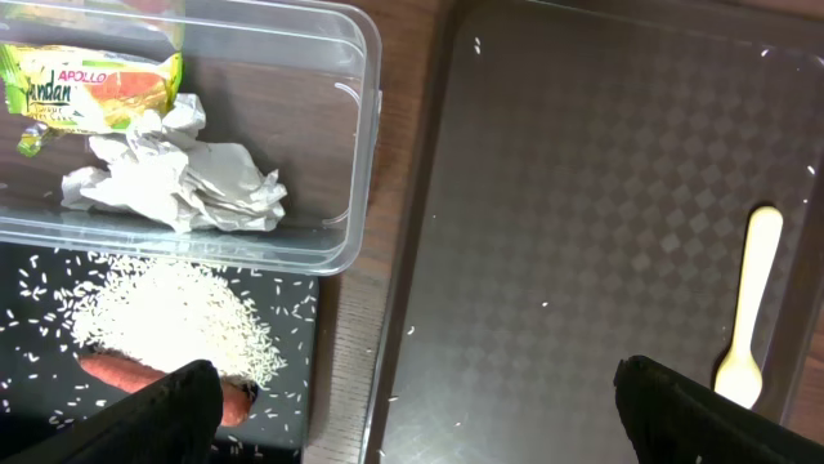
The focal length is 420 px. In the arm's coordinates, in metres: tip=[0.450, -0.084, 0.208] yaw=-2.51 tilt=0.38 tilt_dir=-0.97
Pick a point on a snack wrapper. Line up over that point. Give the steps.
Snack wrapper: pixel (81, 89)
Where the gripper would land: (410, 256)
Offset right in the image: about -0.221 m
Offset up in the image: about 0.113 m
Image right, in the arm's axes = (cos(yaw), sin(yaw)) = (cos(-2.51), sin(-2.51)) = (-0.807, -0.590)
Image up, in the arm's axes = (-sin(yaw), cos(yaw)) = (0.590, -0.807)
Move = offset right * image right + offset up * image up = -0.221 * (-0.807, -0.590) + 0.113 * (0.590, -0.807) = (0.245, 0.039) m
Target = tip + move = (0.450, -0.084) + (0.245, 0.039) = (0.695, -0.045) m
Length of the move = sqrt(0.245^2 + 0.039^2) = 0.248 m
Lined up before moving (within 0.02 m)? 0.248 >= 0.02, so no
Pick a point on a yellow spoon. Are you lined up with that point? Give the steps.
Yellow spoon: pixel (737, 378)
Where the gripper would land: (410, 256)
Offset right in the image: about 0.243 m
Offset up in the image: about -0.088 m
Image right, in the arm's axes = (cos(yaw), sin(yaw)) = (cos(-2.51), sin(-2.51)) = (-0.807, -0.590)
Image up, in the arm's axes = (-sin(yaw), cos(yaw)) = (0.590, -0.807)
Move = offset right * image right + offset up * image up = 0.243 * (-0.807, -0.590) + (-0.088) * (0.590, -0.807) = (-0.248, -0.072) m
Target = tip + move = (0.450, -0.084) + (-0.248, -0.072) = (0.202, -0.156) m
Length of the move = sqrt((-0.248)^2 + (-0.072)^2) = 0.258 m
Lined up (within 0.02 m)? 0.258 >= 0.02, so no
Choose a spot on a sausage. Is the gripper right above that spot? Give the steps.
Sausage: pixel (112, 369)
Where the gripper would land: (410, 256)
Offset right in the image: about -0.222 m
Offset up in the image: about -0.087 m
Image right, in the arm's axes = (cos(yaw), sin(yaw)) = (cos(-2.51), sin(-2.51)) = (-0.807, -0.590)
Image up, in the arm's axes = (-sin(yaw), cos(yaw)) = (0.590, -0.807)
Move = offset right * image right + offset up * image up = -0.222 * (-0.807, -0.590) + (-0.087) * (0.590, -0.807) = (0.128, 0.201) m
Target = tip + move = (0.450, -0.084) + (0.128, 0.201) = (0.578, 0.117) m
Length of the move = sqrt(0.128^2 + 0.201^2) = 0.238 m
Lined up (within 0.02 m)? 0.238 >= 0.02, so no
